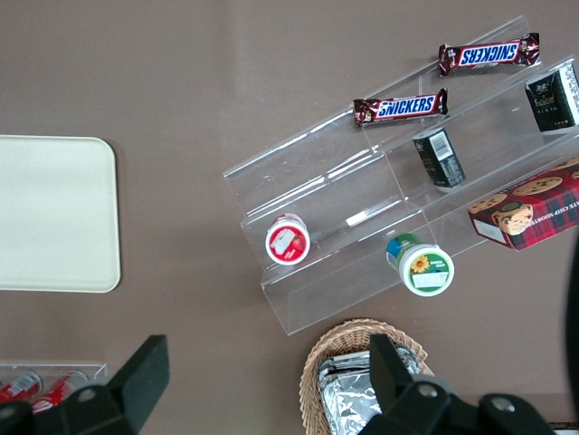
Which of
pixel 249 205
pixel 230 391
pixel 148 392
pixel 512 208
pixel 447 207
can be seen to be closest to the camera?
pixel 148 392

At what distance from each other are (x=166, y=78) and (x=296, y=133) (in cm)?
21.4

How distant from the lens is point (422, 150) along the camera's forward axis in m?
0.47

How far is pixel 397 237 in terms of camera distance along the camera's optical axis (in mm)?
402

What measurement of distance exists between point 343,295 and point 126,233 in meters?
0.36

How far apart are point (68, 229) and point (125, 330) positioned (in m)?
0.19

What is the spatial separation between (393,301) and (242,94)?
1.367 ft

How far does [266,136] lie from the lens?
558mm

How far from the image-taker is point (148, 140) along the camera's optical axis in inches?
22.26

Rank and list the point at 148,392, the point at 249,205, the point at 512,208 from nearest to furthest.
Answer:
the point at 148,392, the point at 512,208, the point at 249,205

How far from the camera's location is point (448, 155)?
0.44 meters

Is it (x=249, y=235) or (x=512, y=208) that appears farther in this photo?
(x=249, y=235)

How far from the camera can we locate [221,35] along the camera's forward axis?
538 millimetres

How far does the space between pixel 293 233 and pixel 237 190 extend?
0.20m

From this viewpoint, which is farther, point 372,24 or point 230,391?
point 230,391

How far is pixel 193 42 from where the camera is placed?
54.0 centimetres

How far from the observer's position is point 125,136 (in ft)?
1.85

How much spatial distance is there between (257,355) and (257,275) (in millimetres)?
144

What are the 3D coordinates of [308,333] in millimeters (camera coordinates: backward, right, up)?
(-616, 24, -204)

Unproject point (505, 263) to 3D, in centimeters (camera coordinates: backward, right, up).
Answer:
(-58.6, 34.1, -7.9)

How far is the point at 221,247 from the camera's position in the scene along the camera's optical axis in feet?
1.94

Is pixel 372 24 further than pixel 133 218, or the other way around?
pixel 133 218

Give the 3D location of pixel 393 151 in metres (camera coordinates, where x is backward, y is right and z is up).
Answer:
(-0.557, 0.154, 0.098)
